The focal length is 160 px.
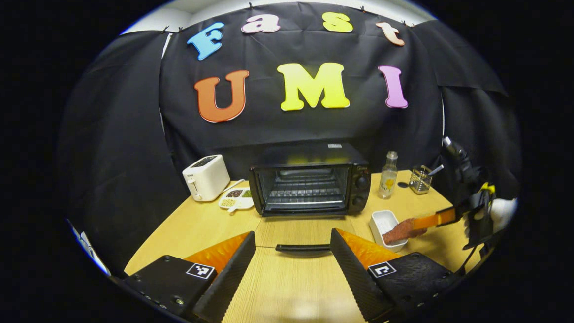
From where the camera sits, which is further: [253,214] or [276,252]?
[253,214]

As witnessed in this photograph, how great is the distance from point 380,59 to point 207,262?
1.02 m

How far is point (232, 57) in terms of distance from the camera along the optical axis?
0.61m

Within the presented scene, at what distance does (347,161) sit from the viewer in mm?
376

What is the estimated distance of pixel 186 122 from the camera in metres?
0.69

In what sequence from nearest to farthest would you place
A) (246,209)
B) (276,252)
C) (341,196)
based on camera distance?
(276,252) → (341,196) → (246,209)

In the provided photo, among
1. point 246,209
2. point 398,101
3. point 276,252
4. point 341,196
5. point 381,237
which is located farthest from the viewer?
point 398,101

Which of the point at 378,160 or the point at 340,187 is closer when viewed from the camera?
the point at 340,187

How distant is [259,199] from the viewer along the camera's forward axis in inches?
17.39

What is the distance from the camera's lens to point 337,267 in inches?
9.91

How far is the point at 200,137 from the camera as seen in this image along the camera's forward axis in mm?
724

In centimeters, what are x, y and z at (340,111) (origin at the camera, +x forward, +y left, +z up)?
(67.3, -24.7, 26.8)

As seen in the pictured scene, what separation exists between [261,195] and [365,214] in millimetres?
319

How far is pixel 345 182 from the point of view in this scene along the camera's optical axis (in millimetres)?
406

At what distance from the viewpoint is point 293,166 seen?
0.39 metres

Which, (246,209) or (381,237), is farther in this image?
(246,209)

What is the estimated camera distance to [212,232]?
39.9 cm

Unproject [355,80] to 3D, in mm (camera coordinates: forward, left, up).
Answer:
(625, -331, 462)

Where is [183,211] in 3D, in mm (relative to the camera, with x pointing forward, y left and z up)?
(490, 408, -218)

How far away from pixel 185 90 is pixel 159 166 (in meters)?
0.48

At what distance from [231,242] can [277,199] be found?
15.04 inches

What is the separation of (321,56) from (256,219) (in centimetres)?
86.0

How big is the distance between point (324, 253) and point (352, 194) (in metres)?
0.19
